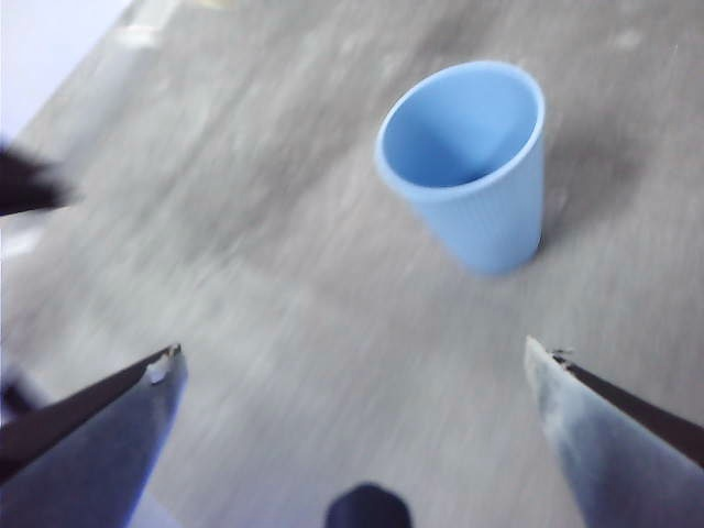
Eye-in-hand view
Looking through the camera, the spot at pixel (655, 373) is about 0.253 metres away.
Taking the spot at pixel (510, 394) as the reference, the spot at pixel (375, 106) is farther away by 0.162 metres.
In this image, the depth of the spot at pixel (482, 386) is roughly 0.286 metres.
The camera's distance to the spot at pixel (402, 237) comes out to 0.360 metres.
